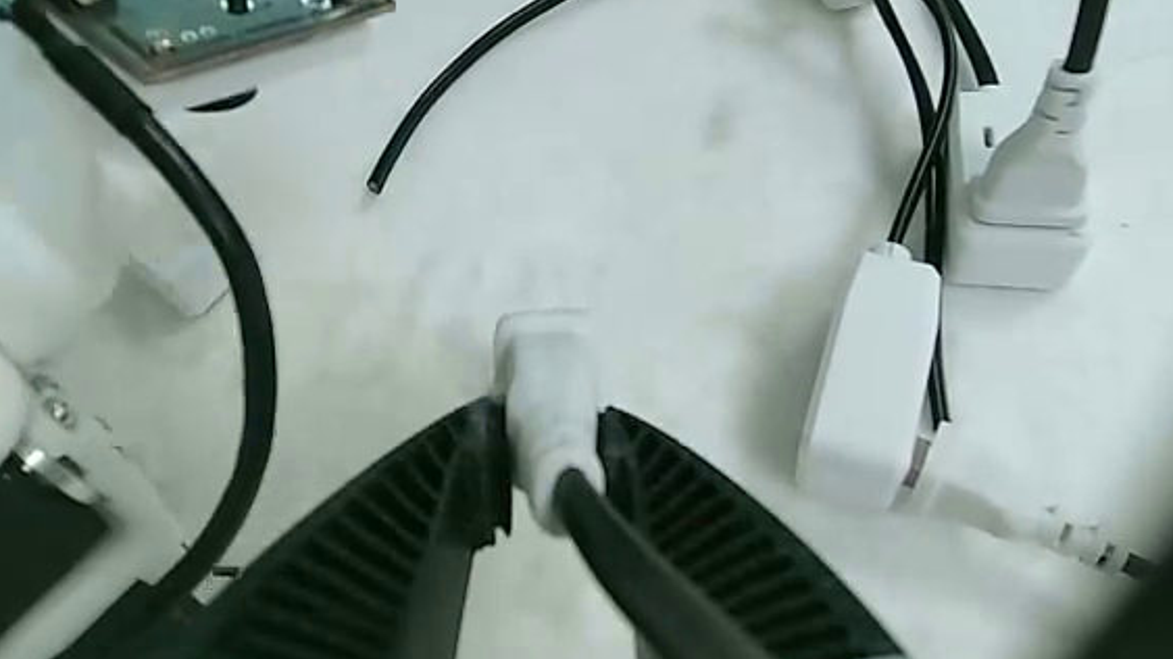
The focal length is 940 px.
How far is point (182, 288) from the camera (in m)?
0.254
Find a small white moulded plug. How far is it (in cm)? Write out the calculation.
Position in the image: (544, 372)
Opposite edges: (506, 429), (597, 415)
Size in pixels = √((597 − 506)² + (429 − 415)²) = 92 px
True size ≈ 1.3 cm
Distance from the camera = focal length × true size / size in pixels = 940 × 1.3 / 92 = 13.3 cm
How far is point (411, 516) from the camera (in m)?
0.106
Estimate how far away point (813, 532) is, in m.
0.208
